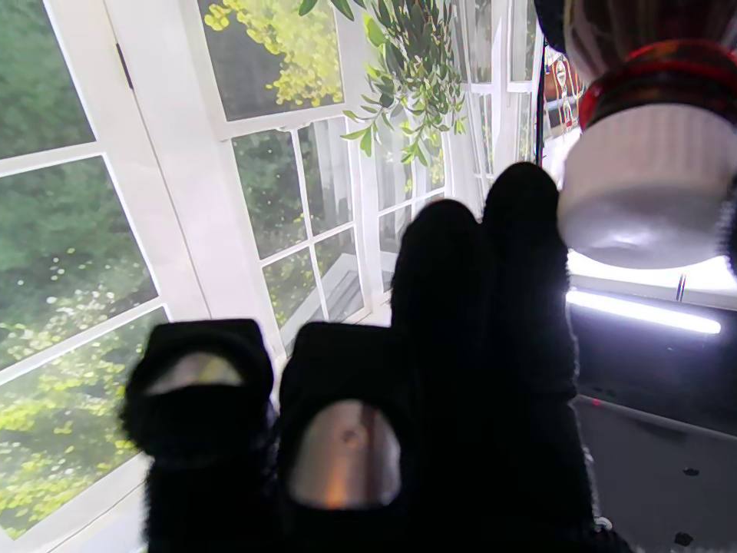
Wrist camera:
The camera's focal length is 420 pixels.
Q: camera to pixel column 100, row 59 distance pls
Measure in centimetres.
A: The camera is 38.4 cm from pixel column 100, row 59.
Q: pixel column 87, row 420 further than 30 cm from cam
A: Yes.
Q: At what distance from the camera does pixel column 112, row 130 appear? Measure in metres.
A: That's 0.406 m.
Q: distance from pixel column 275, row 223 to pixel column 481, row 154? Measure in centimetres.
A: I get 64.3 cm.
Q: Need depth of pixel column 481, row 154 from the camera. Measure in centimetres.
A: I'd estimate 102.4 cm.
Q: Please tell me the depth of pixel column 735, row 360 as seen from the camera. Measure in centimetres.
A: That's 221.6 cm.
